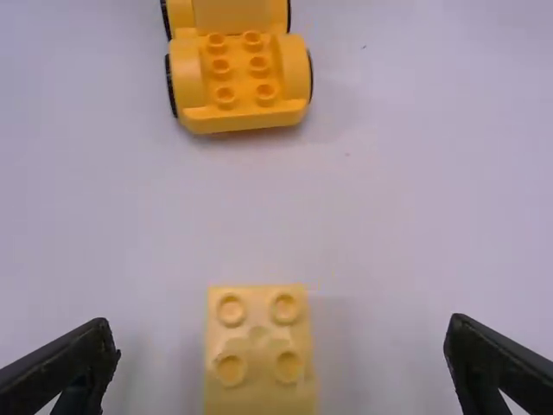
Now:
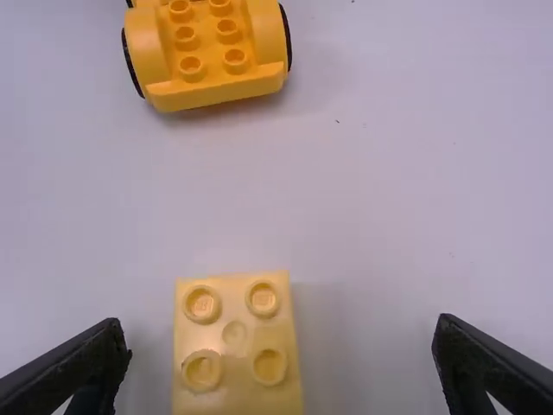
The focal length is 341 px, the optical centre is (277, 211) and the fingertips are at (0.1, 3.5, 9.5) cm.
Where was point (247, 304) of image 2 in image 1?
[270, 312]
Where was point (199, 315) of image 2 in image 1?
[227, 318]
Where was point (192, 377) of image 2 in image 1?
[221, 373]
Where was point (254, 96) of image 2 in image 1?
[278, 126]
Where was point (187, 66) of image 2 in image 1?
[222, 95]
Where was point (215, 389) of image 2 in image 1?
[242, 385]
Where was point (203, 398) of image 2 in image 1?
[232, 392]
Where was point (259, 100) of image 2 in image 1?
[282, 128]
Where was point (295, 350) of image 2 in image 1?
[312, 354]
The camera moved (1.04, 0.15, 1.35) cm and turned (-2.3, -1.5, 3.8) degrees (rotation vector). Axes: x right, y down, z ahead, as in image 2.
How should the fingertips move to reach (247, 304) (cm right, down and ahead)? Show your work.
Same point in image 1: (270, 312)
Lens distortion: small
Without the rotation = (270, 312) rotated by (2.3, 1.5, -3.8) degrees = (285, 297)
Disparity in x = 285 - 247 = 38 px
Pixels from centre = 285 - 277 = 8 px
Depth = (focal length · move right - pixels from centre · move ahead) / disparity = (341 · 1.04 - 8 · 1.35) / 38 = (354.64 - 10.8) / 38 = 343.84 / 38 = 9.0 cm
Right of the camera = (x - centre x) · depth / focal length = (247 - 277) · 9.0 / 341 = -0.8 cm
Down from the camera = (y - centre y) · depth / focal length = (304 - 211) · 9.0 / 341 = 2.5 cm
From the fingertips = (right, down, depth) - fingertips = (-0.8, 2.5, 9.0) - (0.1, 3.5, 9.5) = (-0.9, -1.0, -0.5) cm
Would closing now pinch that exact spot? maybe
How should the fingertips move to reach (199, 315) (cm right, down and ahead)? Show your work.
Same point in image 1: (227, 318)
Lens distortion: small
Without the rotation = (227, 318) rotated by (2.3, 1.5, -3.8) degrees = (243, 306)
Disparity in x = 243 - 199 = 44 px
Pixels from centre = 243 - 277 = -34 px
Depth = (focal length · move right - pixels from centre · move ahead) / disparity = (341 · 1.04 - (-34) · 1.35) / 44 = (354.64 - (-45.9)) / 44 = 400.54 / 44 = 9.1 cm
Right of the camera = (x - centre x) · depth / focal length = (199 - 277) · 9.1 / 341 = -2.1 cm
Down from the camera = (y - centre y) · depth / focal length = (315 - 211) · 9.1 / 341 = 2.8 cm
From the fingertips = (right, down, depth) - fingertips = (-2.1, 2.8, 9.1) - (0.1, 3.5, 9.5) = (-2.2, -0.7, -0.4) cm
Would closing now pinch that exact spot? maybe
